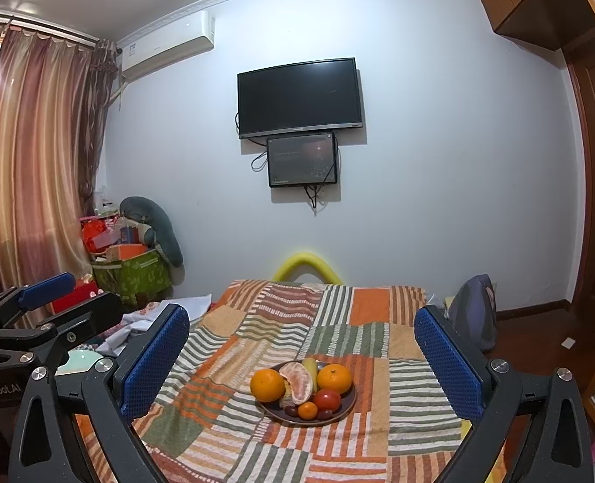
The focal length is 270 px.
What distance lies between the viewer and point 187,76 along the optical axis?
1.54 m

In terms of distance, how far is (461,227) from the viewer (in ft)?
4.57

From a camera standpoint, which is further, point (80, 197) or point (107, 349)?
point (80, 197)

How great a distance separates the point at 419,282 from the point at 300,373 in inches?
50.98

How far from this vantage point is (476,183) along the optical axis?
1318 millimetres

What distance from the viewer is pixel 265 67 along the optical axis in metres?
1.43

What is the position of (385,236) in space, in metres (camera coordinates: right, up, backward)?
(0.508, 0.025, -1.507)

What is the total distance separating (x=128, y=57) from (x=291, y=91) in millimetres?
1458

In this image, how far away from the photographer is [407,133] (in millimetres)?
1355

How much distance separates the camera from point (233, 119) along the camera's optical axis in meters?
1.54

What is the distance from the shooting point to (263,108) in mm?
1420

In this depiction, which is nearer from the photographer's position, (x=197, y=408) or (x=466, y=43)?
(x=197, y=408)

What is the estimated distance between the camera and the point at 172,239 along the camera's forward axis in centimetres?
169.2

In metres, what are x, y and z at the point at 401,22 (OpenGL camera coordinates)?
(0.654, 1.374, -1.184)

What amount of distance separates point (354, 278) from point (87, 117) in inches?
91.91

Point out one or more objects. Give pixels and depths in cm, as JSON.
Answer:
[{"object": "backpack", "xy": [474, 315], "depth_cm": 122.3}]

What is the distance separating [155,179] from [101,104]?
923 millimetres

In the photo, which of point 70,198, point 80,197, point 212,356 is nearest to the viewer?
point 212,356
